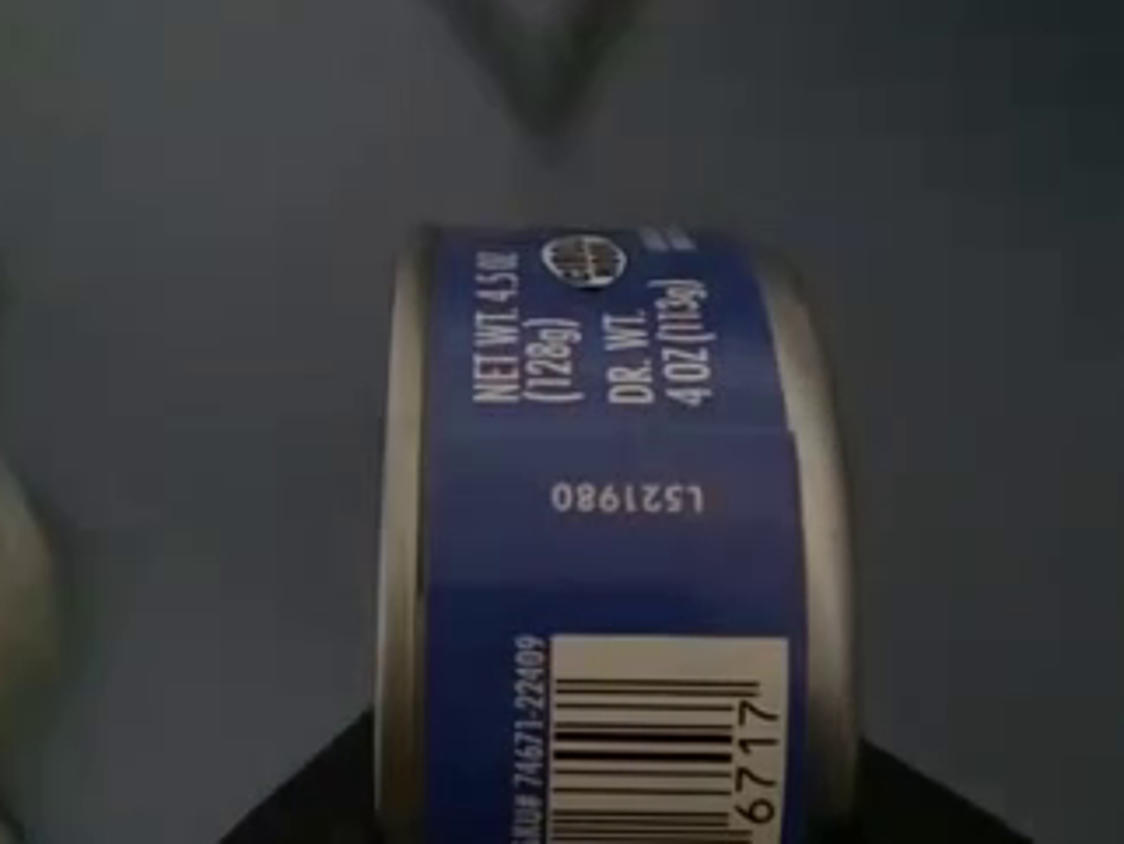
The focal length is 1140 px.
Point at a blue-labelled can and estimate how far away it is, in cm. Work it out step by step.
Position in the image: (611, 677)
Edge pixels: (379, 653), (849, 653)
Span in the image = 849 − 379 = 470 px
Actual span ≈ 3.2 cm
Depth = focal length × actual span ÷ span in the image = 1140 × 3.2 ÷ 470 = 7.8 cm
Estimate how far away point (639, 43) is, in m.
0.319
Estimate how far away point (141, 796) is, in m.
0.341
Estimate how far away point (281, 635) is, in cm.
33.0
